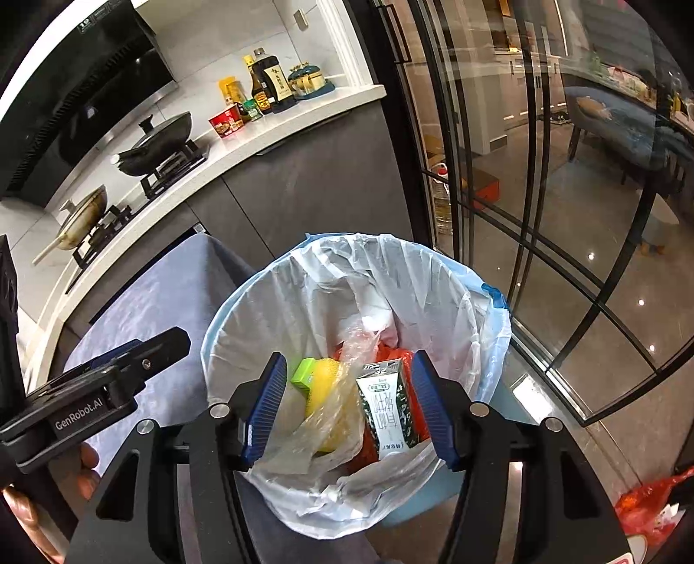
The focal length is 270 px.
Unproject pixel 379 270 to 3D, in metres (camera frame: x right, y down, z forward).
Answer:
(0.033, -0.023, 0.289)

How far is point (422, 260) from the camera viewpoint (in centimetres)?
23.7

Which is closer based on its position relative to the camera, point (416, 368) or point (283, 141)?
point (416, 368)

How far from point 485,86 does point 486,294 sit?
518 mm

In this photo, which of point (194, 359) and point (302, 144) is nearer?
point (194, 359)

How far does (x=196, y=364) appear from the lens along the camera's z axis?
244 mm

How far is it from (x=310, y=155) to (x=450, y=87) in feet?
1.385

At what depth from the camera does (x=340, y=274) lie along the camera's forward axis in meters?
0.291

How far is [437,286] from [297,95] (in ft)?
3.028

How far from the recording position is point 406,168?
84.9 centimetres

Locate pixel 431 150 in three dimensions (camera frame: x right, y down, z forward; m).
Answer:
(0.278, -0.473, 0.784)

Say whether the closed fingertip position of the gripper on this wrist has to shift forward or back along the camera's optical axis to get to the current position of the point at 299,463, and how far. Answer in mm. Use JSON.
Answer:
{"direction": "forward", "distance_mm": 69}

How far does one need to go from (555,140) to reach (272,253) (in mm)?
824

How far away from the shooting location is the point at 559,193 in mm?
408

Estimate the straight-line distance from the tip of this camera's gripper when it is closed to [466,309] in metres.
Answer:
0.109

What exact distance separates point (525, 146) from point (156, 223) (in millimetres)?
918

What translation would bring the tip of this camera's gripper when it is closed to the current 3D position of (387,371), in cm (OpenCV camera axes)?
(3.9, 4.6, 14.1)

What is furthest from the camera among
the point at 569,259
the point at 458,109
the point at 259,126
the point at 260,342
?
the point at 259,126

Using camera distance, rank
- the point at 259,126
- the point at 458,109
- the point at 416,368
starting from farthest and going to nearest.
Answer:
the point at 259,126
the point at 458,109
the point at 416,368

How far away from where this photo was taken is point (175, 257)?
427mm

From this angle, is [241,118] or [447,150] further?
[241,118]

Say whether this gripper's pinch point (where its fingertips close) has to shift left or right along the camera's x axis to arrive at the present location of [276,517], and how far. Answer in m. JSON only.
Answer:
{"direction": "left", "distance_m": 0.062}

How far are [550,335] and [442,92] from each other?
0.751 m

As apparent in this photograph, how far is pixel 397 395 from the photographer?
25.8 centimetres

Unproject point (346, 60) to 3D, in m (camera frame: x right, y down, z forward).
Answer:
(-0.008, -0.721, 0.606)

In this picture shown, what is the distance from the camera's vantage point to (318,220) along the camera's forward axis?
2.717 feet

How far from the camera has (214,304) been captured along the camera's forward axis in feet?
1.064
